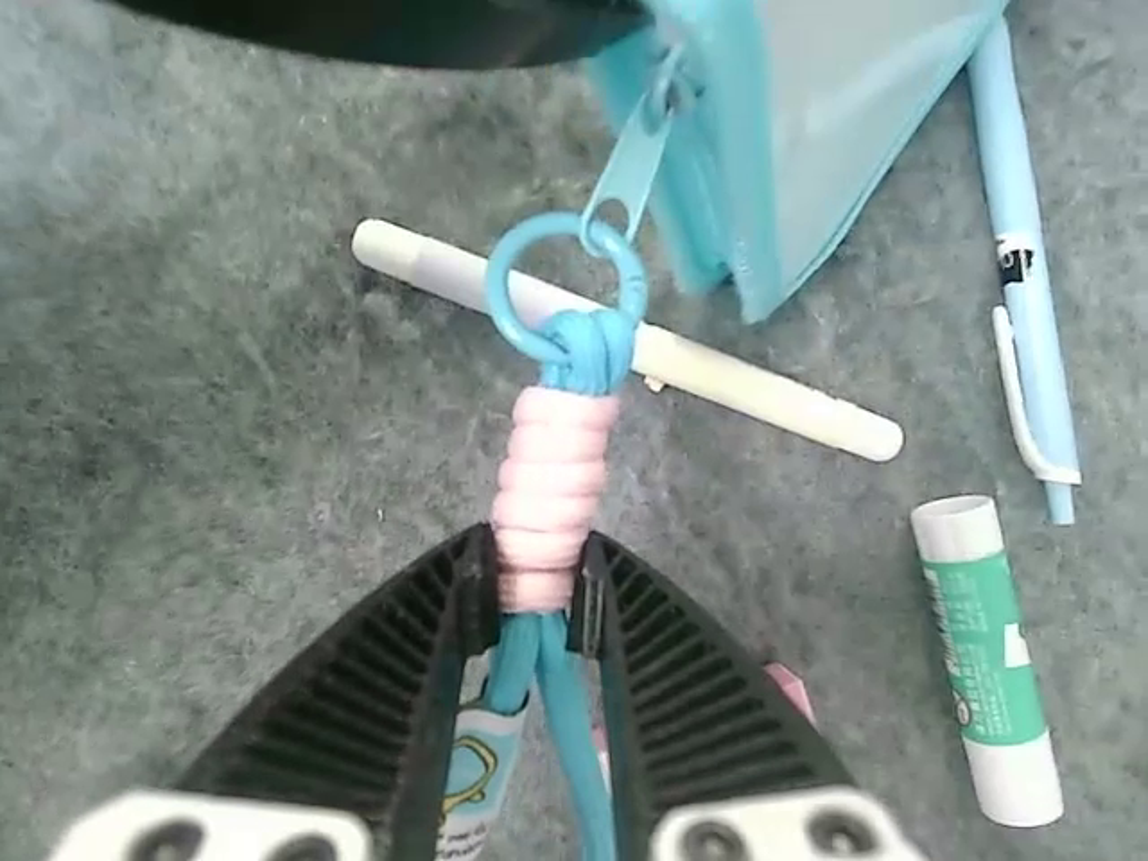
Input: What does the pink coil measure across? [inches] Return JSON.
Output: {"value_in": 0.6}
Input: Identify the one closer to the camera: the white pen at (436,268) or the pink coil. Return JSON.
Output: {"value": "pink coil"}
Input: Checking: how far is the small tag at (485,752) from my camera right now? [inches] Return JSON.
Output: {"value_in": 5.4}
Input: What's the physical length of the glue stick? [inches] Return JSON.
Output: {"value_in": 3.2}
